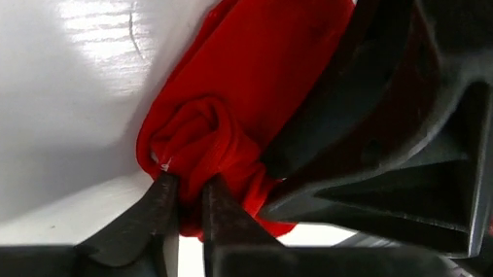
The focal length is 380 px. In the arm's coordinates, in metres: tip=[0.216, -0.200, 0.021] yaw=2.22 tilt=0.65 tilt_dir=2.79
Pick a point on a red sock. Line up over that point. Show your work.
Red sock: at (264, 45)
Spot straight below the gripper: (173, 155)
Gap right in the picture ≈ 0.037 m
Gap up in the picture ≈ 0.044 m
Picture right, in the arm's axes = (cos(yaw), sin(yaw)) = (cos(2.22), sin(2.22)) = (-0.605, 0.797)
Picture up, in the arm's axes = (-sin(yaw), cos(yaw)) = (-0.797, -0.605)
Move = gap right * picture right + gap up * picture up = 0.037 * (-0.605, 0.797) + 0.044 * (-0.797, -0.605) = (-0.057, 0.003) m
Target = tip + move = (0.216, -0.200) + (-0.057, 0.003) = (0.159, -0.197) m
Length of the move = sqrt((-0.057)^2 + 0.003^2) = 0.057 m
Already lined up (within 0.02 m)? 0.057 >= 0.02, so no
